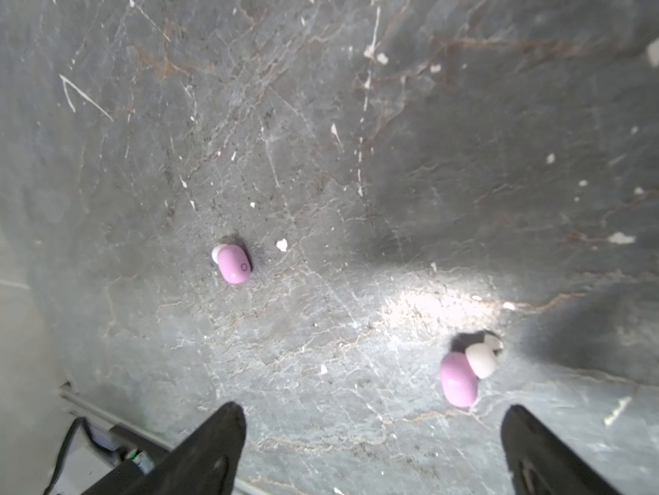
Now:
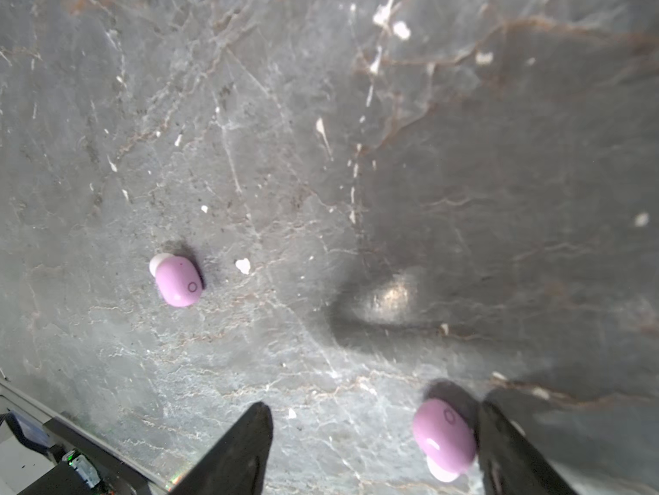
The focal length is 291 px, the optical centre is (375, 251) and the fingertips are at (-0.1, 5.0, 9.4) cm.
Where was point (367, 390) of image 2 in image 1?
[382, 332]
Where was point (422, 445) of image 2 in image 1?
[428, 374]
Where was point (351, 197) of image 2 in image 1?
[358, 177]
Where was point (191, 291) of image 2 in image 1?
[243, 270]
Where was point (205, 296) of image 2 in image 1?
[252, 277]
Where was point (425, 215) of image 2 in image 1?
[410, 181]
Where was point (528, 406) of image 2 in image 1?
[502, 320]
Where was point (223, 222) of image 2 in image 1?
[266, 213]
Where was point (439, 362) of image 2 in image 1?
[433, 296]
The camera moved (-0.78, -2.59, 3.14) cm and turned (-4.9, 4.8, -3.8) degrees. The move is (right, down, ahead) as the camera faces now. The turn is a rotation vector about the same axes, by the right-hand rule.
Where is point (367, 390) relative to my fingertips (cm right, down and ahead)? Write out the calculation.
Same point in image 1: (382, 332)
Lens distortion: small
With the camera's turn undone = (382, 332) rotated by (4.9, -4.8, 3.8) degrees = (353, 305)
Parallax in y = 305 - 390 = -85 px
Pixels from centre = 305 - 251 = 54 px
Depth = (focal length * move down - pixels from centre * move ahead) / parallax = (291 * (-2.59) - 54 * 3.14) / (-85) = (-753.69 - 169.56) / (-85) = -923.25 / (-85) = 10.9 cm
Right of the camera ~ -0.3 cm
Down from the camera ~ 4.9 cm
From the fingertips = (right, down, depth) - fingertips = (-0.3, 4.9, 10.9) - (-0.1, 5.0, 9.4) = (-0.2, -0.1, 1.5) cm
Is that point where the fingertips would close? maybe
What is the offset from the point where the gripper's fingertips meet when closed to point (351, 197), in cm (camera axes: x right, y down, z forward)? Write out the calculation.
Same point in image 1: (358, 177)
Lens distortion: small
With the camera's turn undone = (358, 177) rotated by (4.9, -4.8, 3.8) degrees = (339, 147)
Parallax in y = 147 - 197 = -50 px
Pixels from centre = 147 - 251 = -104 px
Depth = (focal length * move down - pixels from centre * move ahead) / parallax = (291 * (-2.59) - (-104) * 3.14) / (-50) = (-753.69 - (-326.56)) / (-50) = -427.13 / (-50) = 8.5 cm
Right of the camera = (x - centre x) * depth / focal length = (351 - 375) * 8.5 / 291 = -0.7 cm
Down from the camera = (y - centre y) * depth / focal length = (197 - 251) * 8.5 / 291 = -1.6 cm
From the fingertips = (right, down, depth) - fingertips = (-0.7, -1.6, 8.5) - (-0.1, 5.0, 9.4) = (-0.6, -6.6, -0.9) cm
Is that point where the fingertips would close? no
